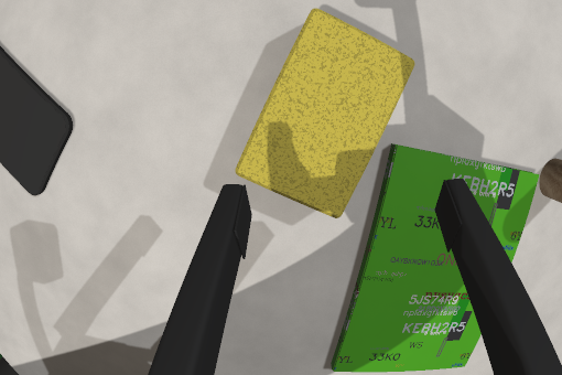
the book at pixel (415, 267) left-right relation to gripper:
Right
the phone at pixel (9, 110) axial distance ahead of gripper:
7.4 centimetres
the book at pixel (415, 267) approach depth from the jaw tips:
4.0 centimetres
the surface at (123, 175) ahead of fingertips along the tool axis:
6.5 centimetres
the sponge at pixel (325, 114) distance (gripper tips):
6.8 centimetres
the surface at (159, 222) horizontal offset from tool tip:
Left: 11.9 centimetres
